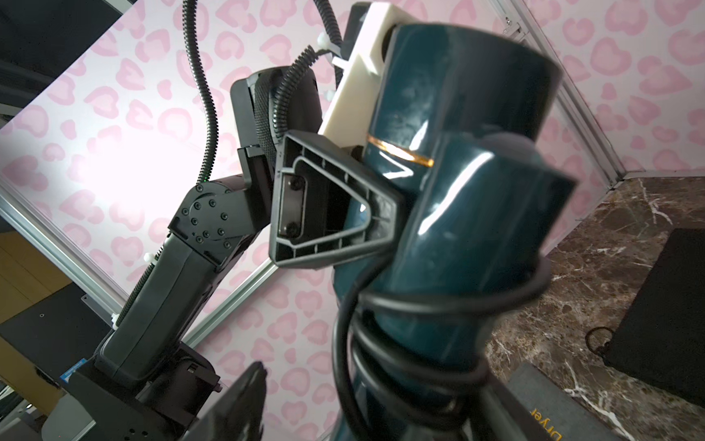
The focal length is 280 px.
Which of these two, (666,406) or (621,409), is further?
(621,409)

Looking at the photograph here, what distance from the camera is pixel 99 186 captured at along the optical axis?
606 mm

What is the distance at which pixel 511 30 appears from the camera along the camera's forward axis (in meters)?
0.574

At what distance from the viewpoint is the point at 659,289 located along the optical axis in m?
0.370

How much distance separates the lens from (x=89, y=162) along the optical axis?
23.58 inches

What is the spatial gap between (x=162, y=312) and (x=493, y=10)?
0.783 metres

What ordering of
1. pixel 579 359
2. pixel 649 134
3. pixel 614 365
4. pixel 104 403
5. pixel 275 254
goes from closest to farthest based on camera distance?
pixel 275 254, pixel 104 403, pixel 614 365, pixel 579 359, pixel 649 134

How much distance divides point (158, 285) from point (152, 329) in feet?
0.147

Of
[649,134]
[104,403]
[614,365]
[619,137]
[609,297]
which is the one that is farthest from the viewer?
[619,137]

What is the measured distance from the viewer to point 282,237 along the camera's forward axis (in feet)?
0.462

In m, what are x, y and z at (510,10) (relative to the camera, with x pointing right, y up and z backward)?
(0.337, 0.417, -0.569)

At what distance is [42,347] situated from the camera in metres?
0.629

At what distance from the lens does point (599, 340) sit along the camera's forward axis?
1.300 feet

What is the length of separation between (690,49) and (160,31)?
93.8 cm

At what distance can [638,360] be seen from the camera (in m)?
0.332

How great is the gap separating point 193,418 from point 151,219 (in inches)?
17.98

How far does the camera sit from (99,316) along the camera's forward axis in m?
0.709

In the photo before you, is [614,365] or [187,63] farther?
[187,63]

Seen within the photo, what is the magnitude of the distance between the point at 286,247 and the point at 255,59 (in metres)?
0.583

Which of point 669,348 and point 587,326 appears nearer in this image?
point 669,348

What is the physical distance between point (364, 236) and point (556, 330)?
519 mm

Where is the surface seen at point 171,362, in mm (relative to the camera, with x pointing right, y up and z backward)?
(-204, -150, -322)

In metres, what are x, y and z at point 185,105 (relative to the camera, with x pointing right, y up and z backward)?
(-0.351, 0.227, -0.597)
